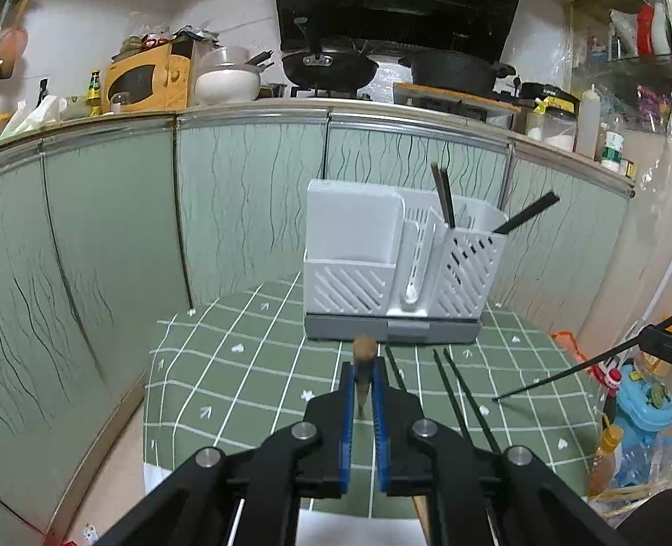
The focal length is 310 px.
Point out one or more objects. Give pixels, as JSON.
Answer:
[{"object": "brown chopstick", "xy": [364, 353]}]

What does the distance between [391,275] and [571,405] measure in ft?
0.97

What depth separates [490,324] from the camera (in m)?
0.45

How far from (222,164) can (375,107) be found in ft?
1.40

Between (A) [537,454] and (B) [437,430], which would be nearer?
(B) [437,430]

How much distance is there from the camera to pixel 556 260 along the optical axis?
2.296 feet

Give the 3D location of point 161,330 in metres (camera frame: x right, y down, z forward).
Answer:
(-0.249, 0.076, 0.379)

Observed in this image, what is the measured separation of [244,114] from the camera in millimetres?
697

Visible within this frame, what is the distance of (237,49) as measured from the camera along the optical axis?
665mm

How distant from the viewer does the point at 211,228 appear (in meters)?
0.85

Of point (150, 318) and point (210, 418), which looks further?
point (150, 318)

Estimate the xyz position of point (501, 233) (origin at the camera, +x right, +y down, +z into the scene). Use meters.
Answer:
(0.197, -0.050, 0.328)

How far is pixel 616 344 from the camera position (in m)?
0.59

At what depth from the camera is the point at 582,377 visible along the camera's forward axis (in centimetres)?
31.5

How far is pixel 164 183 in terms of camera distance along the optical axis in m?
0.76

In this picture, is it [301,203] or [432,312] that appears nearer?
[432,312]

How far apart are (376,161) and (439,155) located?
0.15 m

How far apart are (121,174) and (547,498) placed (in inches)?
33.00
